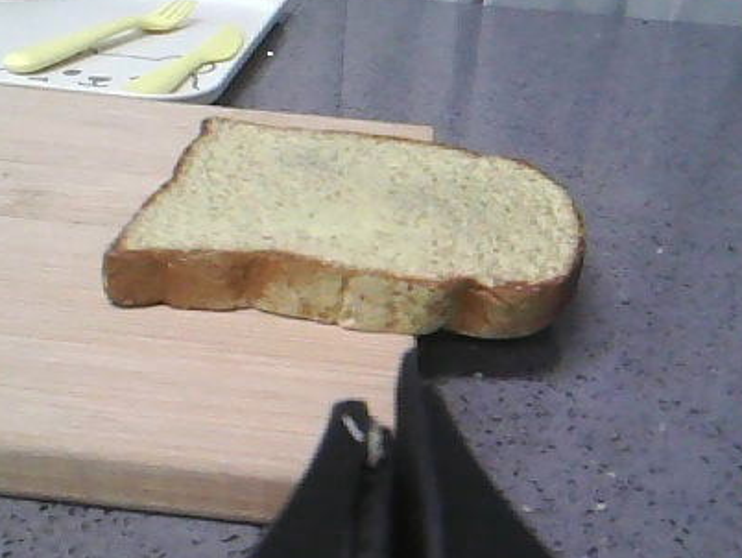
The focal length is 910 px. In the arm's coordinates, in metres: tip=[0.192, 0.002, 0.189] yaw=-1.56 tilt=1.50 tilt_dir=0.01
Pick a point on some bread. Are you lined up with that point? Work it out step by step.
Bread: at (359, 228)
Spot straight below the gripper: below the image
Offset right in the image ≈ -0.007 m
Offset up in the image ≈ 0.164 m
Image right, in the arm's axes = (cos(yaw), sin(yaw)) = (cos(-1.56), sin(-1.56)) = (0.011, -1.000)
Image up, in the arm's axes = (-sin(yaw), cos(yaw)) = (1.000, 0.011)
Move = offset right · image right + offset up · image up = -0.007 · (0.011, -1.000) + 0.164 · (1.000, 0.011) = (0.164, 0.009) m
Goal = tip + move = (0.192, 0.002) + (0.164, 0.009) = (0.356, 0.011) m
Distance to move = √(0.164² + 0.009²) = 0.164 m
Lined up (within 0.02 m)? 0.164 ≥ 0.02, so no
